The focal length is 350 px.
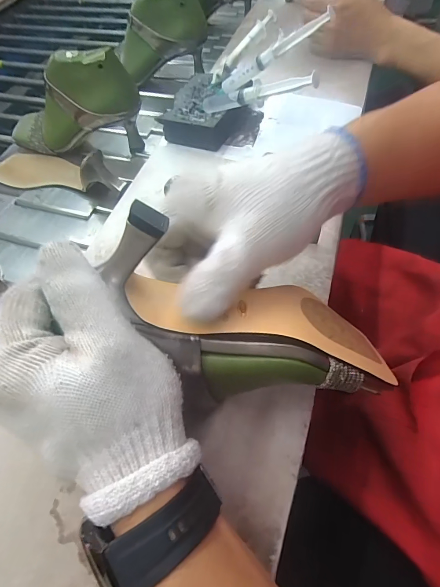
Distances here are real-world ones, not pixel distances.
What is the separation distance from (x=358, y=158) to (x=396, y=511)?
12.76 inches

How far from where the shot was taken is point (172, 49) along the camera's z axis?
610 mm

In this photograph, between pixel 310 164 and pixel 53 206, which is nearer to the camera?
pixel 310 164

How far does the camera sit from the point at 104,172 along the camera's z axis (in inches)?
18.31

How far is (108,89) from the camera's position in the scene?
0.47 m

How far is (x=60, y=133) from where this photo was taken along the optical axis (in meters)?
0.52

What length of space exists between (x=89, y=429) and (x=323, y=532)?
37.6cm

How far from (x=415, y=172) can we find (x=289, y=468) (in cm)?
23.4

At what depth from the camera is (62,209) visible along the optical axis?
48.9 centimetres

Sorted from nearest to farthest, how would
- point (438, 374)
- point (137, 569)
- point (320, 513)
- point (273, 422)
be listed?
point (137, 569), point (273, 422), point (438, 374), point (320, 513)

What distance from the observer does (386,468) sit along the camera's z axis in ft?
1.15

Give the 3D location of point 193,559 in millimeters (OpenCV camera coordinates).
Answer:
(-12, 119, 155)

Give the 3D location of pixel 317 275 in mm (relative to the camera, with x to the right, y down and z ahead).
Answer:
(93, -17, 330)

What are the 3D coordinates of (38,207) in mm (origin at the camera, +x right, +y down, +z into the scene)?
(-259, -124, 494)

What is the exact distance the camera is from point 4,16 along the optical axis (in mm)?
937

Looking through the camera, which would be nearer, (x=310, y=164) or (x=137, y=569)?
(x=137, y=569)

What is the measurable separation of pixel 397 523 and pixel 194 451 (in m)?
0.27

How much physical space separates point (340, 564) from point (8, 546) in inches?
13.48

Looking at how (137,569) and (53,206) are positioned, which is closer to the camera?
(137,569)

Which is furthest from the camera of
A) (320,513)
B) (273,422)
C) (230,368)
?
(320,513)

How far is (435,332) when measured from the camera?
15.00 inches

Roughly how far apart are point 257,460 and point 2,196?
51.3 centimetres

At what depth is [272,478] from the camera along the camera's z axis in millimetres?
240
